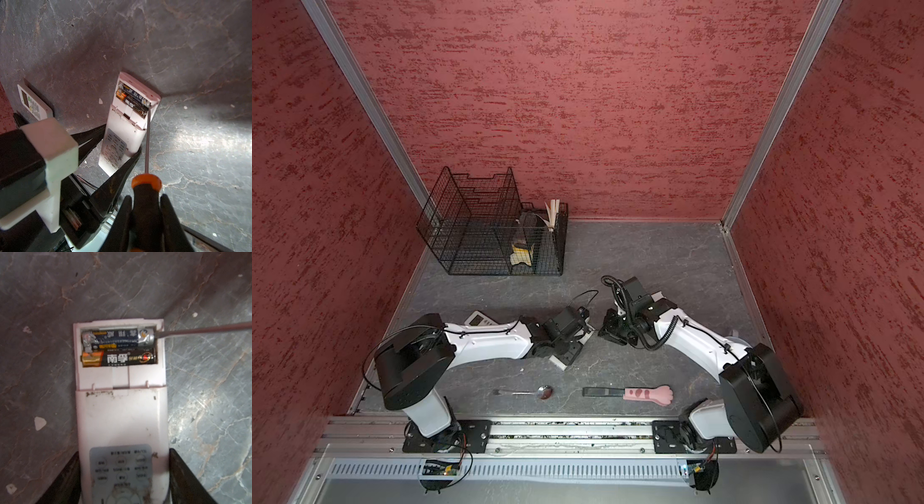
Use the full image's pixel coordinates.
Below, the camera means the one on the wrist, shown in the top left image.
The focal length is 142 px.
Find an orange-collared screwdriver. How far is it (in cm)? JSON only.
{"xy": [146, 183], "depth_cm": 8.5}
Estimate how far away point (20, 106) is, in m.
0.45
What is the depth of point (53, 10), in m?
0.20
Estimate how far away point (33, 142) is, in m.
0.08
